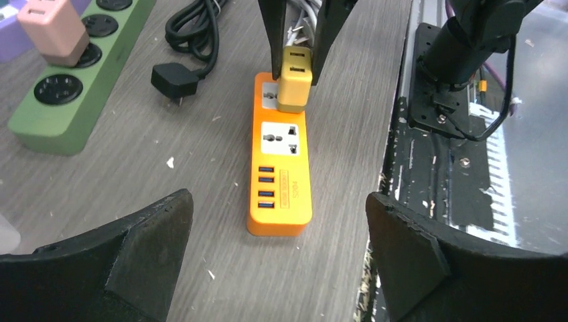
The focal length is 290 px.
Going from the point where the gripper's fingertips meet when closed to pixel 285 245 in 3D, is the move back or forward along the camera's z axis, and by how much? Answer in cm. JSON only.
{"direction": "forward", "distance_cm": 9.1}

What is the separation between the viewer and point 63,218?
22.5 cm

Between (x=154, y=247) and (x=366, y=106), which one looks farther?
(x=366, y=106)

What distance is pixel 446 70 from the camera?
33.7 cm

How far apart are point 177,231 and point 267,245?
12.1 centimetres

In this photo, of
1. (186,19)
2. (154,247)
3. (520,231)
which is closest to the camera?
(154,247)

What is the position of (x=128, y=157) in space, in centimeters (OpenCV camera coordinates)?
(-14.0, -0.5, 25.9)

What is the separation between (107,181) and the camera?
0.245 metres

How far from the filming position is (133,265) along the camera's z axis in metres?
0.090

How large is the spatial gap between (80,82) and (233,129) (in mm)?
141

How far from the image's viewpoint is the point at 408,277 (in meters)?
0.100

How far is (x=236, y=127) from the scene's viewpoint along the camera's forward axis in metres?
0.292

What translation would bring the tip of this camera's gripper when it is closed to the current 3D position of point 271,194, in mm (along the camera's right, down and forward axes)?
(-7, 7, 79)

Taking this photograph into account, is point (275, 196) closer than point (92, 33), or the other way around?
point (275, 196)

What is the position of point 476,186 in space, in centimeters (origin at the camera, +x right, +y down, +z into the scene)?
(19.7, 2.4, 29.3)

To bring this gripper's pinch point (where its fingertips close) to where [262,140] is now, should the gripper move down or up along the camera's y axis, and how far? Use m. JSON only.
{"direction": "up", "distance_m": 0.037}

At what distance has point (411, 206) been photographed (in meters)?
0.275

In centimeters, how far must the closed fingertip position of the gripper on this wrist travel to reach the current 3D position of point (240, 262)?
10.4

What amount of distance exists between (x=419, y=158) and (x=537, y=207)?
0.126m

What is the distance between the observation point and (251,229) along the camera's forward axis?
0.764 ft

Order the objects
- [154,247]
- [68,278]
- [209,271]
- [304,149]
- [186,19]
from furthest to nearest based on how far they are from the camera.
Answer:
[186,19] → [304,149] → [209,271] → [154,247] → [68,278]

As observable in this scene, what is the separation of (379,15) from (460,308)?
1.497 ft

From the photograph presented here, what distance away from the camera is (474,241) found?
3.25 inches

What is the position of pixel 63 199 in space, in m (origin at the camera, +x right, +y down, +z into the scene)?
(-0.178, 0.030, 0.232)

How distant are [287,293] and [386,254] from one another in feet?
0.412

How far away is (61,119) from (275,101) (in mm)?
181
